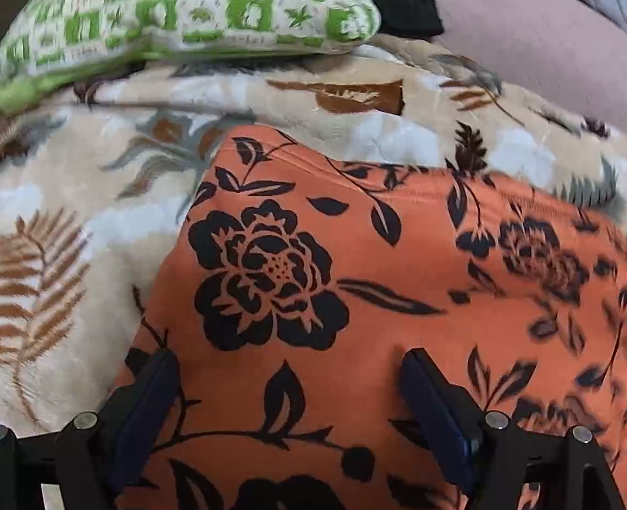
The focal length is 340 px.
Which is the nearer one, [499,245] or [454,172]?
[499,245]

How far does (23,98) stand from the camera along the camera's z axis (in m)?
0.28

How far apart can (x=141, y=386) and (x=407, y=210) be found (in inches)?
6.43

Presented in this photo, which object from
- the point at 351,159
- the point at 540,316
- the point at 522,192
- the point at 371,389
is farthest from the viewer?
the point at 351,159

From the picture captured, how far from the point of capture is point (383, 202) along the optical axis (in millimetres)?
191

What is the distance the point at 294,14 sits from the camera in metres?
0.26

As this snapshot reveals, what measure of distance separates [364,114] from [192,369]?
229 mm

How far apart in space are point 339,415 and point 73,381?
146 mm

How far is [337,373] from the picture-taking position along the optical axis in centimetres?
11.1

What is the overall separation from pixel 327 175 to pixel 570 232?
0.19m

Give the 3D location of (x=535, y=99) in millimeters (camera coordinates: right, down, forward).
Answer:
(311, -214, 349)

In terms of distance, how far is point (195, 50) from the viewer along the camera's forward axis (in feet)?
0.96

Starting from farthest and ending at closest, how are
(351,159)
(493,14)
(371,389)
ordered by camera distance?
1. (493,14)
2. (351,159)
3. (371,389)

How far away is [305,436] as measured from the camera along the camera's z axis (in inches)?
3.67

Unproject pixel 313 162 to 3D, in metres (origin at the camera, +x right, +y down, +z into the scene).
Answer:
(0.001, -0.056, 0.198)

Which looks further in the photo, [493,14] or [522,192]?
[493,14]

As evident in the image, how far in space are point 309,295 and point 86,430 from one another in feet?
0.33

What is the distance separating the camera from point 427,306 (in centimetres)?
13.9

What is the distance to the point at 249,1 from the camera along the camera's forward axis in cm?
24.9

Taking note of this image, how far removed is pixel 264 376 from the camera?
4.29 inches

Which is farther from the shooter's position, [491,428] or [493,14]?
[493,14]

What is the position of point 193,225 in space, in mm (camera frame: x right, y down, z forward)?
(-56, -14, 150)

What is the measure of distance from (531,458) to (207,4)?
0.38 metres
